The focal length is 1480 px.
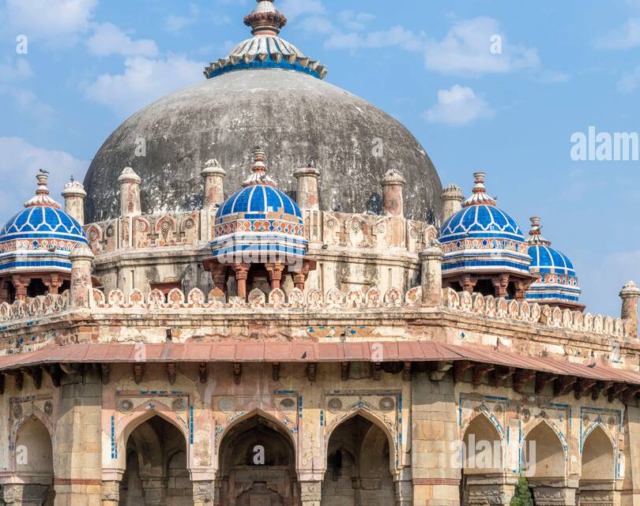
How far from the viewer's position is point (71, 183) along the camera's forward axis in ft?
115

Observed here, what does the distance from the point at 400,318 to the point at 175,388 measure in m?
4.50

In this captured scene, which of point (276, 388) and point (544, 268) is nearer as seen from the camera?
point (276, 388)

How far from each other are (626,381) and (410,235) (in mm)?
5881

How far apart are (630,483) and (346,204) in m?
8.89

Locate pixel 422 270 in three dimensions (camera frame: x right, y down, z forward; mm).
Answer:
(1967, 336, 28494)

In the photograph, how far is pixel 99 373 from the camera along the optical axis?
2796 centimetres

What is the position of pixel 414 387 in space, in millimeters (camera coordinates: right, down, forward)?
(1788, 2561, 27997)

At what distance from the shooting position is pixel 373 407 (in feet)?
92.0

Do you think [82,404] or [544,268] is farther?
[544,268]

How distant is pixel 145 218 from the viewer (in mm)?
33020

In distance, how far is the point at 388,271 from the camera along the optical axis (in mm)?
33058

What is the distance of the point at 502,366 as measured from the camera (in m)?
28.7

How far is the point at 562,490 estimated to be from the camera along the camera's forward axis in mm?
31220

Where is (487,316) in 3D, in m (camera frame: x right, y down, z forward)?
(3.34, 1.26, 29.61)

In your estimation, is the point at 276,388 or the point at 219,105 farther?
the point at 219,105

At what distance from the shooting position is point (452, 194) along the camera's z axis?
3532cm

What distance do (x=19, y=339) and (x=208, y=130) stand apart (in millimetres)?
7267

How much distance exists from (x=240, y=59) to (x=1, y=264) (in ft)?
28.7

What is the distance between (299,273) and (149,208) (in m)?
5.20

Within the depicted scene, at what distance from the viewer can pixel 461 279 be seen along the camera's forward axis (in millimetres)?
32084
